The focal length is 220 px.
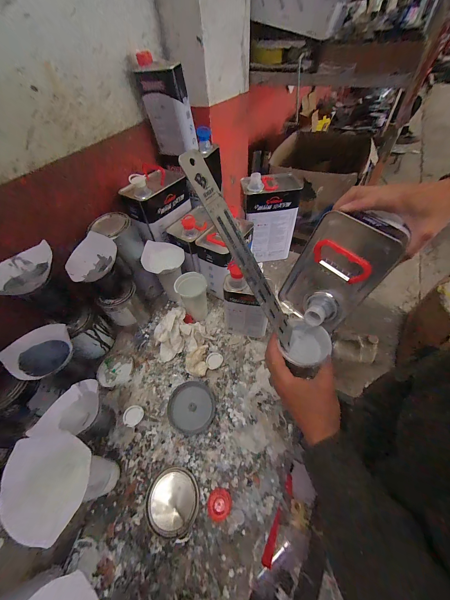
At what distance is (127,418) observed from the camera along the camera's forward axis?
49.2cm

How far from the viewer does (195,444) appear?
0.47 meters

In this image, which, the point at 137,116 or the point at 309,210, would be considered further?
the point at 309,210

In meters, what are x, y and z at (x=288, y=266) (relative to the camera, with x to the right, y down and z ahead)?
(0.230, -0.124, 0.791)

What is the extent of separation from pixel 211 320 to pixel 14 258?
0.46 metres

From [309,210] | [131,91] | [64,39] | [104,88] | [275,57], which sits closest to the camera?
[64,39]

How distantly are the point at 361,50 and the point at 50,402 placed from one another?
1.31 metres

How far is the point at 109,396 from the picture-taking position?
541 millimetres

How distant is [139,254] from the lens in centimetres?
59.9

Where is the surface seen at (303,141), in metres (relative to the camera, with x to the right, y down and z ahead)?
(0.430, -0.867, 1.179)

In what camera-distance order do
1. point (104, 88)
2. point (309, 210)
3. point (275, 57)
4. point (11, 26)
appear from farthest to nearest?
point (309, 210)
point (275, 57)
point (104, 88)
point (11, 26)

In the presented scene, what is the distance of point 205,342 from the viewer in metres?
0.60

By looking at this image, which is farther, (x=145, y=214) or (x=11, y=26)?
(x=145, y=214)

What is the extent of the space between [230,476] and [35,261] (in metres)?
0.58

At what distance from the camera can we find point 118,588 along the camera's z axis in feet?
1.17

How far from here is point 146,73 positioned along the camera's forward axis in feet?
1.64

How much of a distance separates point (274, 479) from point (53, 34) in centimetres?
91.6

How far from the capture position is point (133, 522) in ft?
1.33

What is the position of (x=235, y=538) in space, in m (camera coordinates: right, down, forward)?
(0.019, 0.418, 0.391)

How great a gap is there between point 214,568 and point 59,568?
256 millimetres

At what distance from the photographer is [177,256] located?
24.50 inches

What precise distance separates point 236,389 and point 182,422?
0.14 meters

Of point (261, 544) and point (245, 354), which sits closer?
point (261, 544)
